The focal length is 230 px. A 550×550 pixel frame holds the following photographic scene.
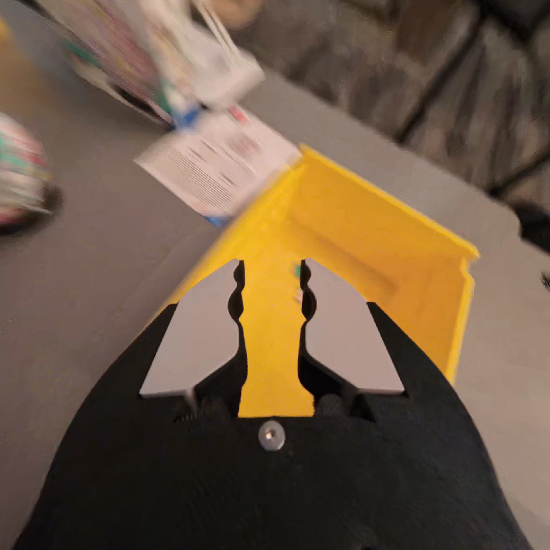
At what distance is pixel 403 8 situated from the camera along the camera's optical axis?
222.2cm

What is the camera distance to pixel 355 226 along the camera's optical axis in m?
0.30

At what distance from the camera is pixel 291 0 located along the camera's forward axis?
82.67 inches

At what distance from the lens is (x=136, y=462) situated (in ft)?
0.15

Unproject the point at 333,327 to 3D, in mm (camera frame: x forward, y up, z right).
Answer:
(82, -19, 21)

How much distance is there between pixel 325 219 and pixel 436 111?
2.24 metres

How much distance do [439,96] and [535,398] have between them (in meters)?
2.46

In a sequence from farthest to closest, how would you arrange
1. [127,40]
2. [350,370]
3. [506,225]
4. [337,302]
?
[506,225], [127,40], [337,302], [350,370]

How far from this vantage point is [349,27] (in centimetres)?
207.8

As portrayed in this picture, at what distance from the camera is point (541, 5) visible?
431 millimetres

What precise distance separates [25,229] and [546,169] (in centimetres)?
284.5

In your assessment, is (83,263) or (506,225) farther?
(506,225)

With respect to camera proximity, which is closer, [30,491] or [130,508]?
[130,508]

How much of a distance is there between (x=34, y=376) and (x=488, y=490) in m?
0.34

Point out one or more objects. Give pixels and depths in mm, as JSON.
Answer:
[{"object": "yellow bin", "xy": [387, 214], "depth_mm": 266}, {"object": "printed leaflet", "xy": [217, 166], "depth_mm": 351}]

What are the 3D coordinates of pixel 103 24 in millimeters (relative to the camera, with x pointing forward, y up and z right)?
(270, 294, -201)

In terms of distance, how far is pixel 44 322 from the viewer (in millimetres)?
244

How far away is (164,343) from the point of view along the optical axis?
0.08m
